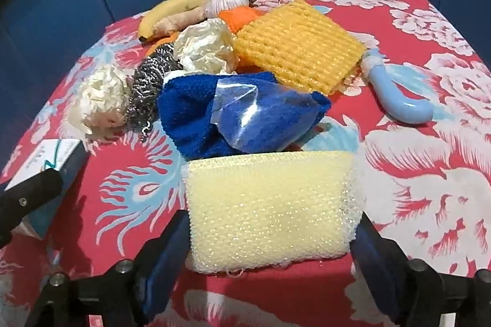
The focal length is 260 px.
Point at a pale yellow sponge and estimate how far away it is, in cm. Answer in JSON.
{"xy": [269, 203], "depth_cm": 11.0}
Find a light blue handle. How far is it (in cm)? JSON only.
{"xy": [399, 95], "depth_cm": 15.3}
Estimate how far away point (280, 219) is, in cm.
10.8
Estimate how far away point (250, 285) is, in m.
0.111
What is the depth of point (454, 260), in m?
0.100
